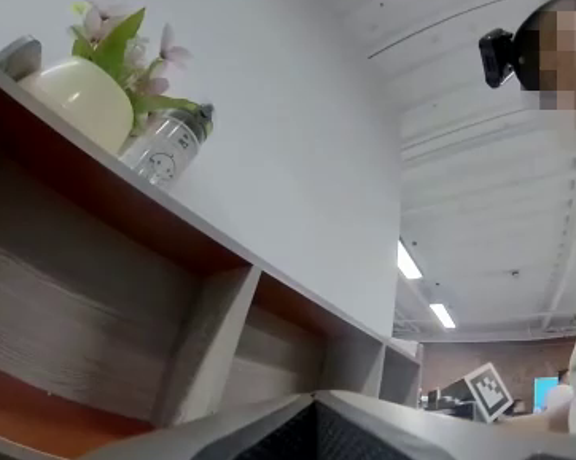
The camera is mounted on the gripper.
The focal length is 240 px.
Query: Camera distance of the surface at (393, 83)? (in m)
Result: 1.45 meters.
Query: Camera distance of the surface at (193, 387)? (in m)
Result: 0.19 meters.
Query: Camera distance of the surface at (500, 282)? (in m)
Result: 2.64 meters.
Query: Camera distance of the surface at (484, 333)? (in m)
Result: 3.48 meters.
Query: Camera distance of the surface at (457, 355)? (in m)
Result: 3.61 meters.
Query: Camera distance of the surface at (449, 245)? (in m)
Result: 2.48 meters.
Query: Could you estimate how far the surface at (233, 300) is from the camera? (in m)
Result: 0.23 meters.
